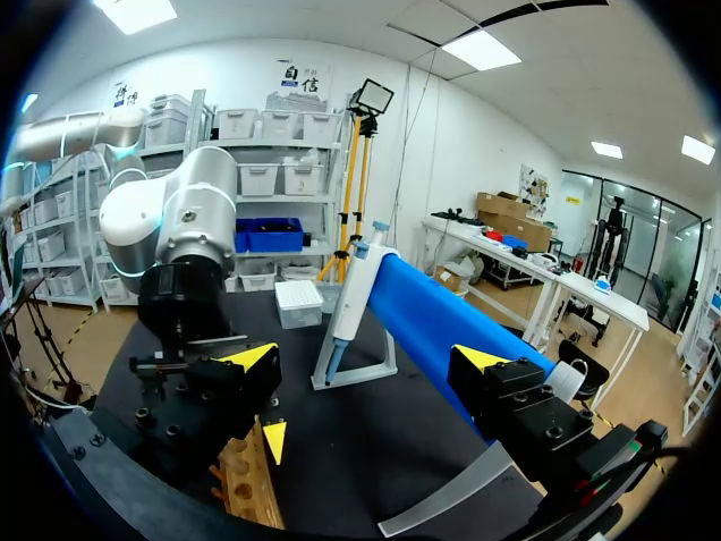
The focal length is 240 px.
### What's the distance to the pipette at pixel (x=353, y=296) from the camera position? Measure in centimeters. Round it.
About 27 cm.

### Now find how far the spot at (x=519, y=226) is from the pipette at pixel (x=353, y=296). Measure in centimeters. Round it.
I'd say 304 cm.

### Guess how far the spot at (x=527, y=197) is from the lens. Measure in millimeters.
3395 mm from the camera.

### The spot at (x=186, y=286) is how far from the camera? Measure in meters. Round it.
That's 0.12 m.

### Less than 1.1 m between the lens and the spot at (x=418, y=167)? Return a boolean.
False

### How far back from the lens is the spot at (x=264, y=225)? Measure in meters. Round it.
I'd say 2.01 m.

